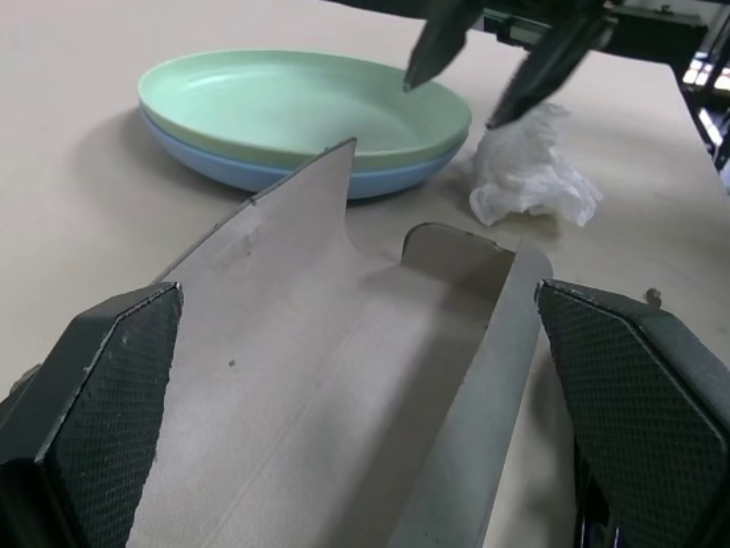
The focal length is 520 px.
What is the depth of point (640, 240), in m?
0.267
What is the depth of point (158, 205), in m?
0.257
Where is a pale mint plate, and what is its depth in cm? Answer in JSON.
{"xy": [254, 106], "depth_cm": 34.8}
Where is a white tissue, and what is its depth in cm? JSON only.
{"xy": [521, 172], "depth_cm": 25.3}
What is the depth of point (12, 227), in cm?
23.5
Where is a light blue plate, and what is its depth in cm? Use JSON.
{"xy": [251, 178], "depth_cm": 24.5}
